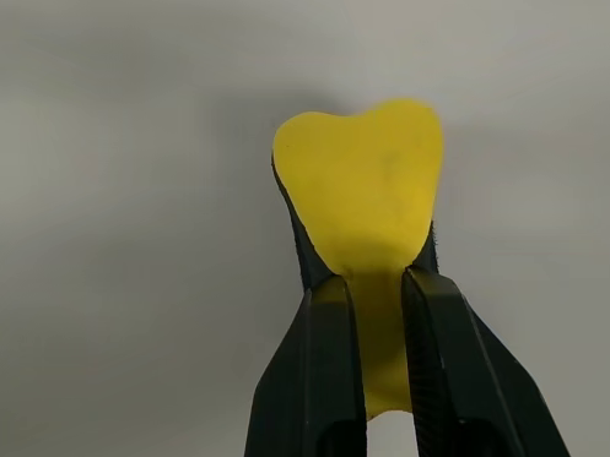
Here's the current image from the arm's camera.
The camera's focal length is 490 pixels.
The surface at 339,184 sits 97 millimeters from the camera.
The segment joining the surface at 474,354 and the surface at 319,178 has a length of 46 millimeters.
The surface at 339,184 and the surface at 305,257 are 16 millimeters apart.
Taking depth into account, the surface at 351,140 and the surface at 359,265 are 26 millimeters apart.
In this photo, of the surface at 474,354 and the surface at 374,370, the more distant one is the surface at 374,370.
The camera is separated from the surface at 319,178 by 97 millimeters.
The surface at 351,140 is at a depth of 100 millimeters.
The camera sees the surface at 359,265 at a depth of 95 millimeters.
